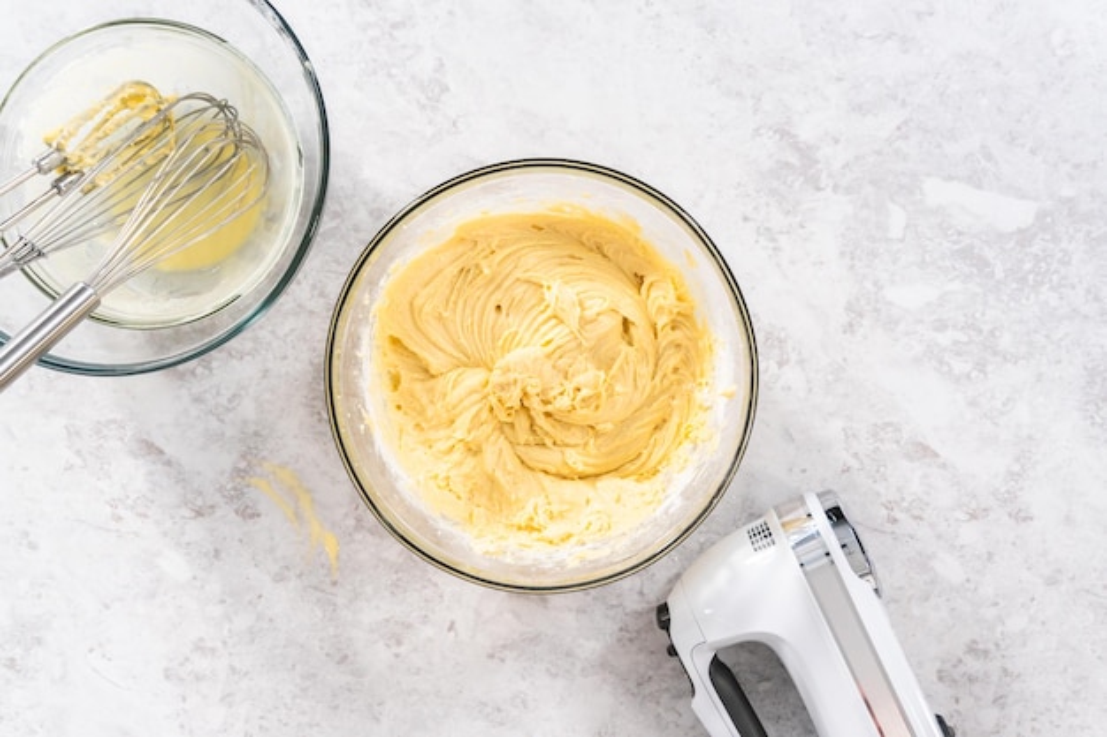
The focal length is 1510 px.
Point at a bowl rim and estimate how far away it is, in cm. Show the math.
Pixel: (494, 172)
Endpoints: (480, 168), (600, 585)
Size in the image = √((600 - 480)² + (585 - 168)²) = 434 px
Actual size ≈ 24.8 cm
Distance from the camera = focal length × actual size / size in the image = 1510 × 24.8 / 434 = 86.3 cm
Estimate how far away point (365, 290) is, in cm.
87.4
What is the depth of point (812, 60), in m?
0.917
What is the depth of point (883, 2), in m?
0.917
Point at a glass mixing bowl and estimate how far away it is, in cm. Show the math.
Pixel: (372, 414)
Endpoints: (347, 467), (732, 276)
Size in the image = √((732 - 347)² + (467 - 276)²) = 430 px
Actual size ≈ 25.2 cm
Distance from the camera = focal length × actual size / size in the image = 1510 × 25.2 / 430 = 88.5 cm
